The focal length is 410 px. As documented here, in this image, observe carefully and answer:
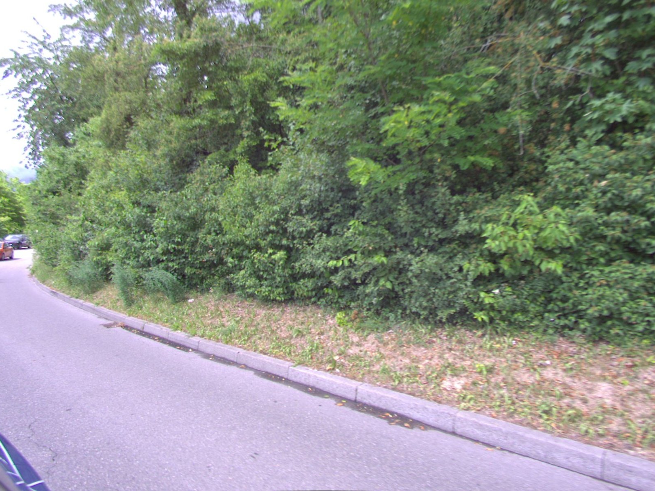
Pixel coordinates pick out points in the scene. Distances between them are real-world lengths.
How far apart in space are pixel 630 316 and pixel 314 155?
4.11m

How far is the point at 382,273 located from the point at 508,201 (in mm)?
1595

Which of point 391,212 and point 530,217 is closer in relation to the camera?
point 530,217

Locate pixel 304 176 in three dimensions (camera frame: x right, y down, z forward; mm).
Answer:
(-312, -919, 5588)

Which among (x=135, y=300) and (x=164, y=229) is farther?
(x=135, y=300)

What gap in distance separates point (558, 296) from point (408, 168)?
6.39ft

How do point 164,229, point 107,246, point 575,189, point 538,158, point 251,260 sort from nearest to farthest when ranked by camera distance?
point 575,189, point 538,158, point 251,260, point 164,229, point 107,246

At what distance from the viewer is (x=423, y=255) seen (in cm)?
477

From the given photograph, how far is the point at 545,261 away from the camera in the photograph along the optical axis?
12.4 ft

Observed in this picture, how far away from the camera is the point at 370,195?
5.46 meters

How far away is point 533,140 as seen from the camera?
4.47 meters

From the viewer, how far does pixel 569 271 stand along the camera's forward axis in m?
3.75

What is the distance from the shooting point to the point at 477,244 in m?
4.51

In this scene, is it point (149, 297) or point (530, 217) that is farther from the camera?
point (149, 297)

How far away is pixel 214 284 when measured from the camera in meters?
7.87

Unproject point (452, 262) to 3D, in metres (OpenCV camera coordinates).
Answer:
(1.37, 0.18, 4.46)

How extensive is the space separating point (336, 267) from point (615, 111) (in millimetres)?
3291

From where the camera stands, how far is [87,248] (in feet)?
37.2

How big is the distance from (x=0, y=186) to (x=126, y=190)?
2614 inches

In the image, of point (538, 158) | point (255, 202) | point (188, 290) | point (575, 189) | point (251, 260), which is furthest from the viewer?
point (188, 290)

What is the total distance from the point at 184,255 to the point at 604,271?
7046mm

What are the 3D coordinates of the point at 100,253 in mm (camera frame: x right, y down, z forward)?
(-6032, 194, 10819)

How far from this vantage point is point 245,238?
638 centimetres
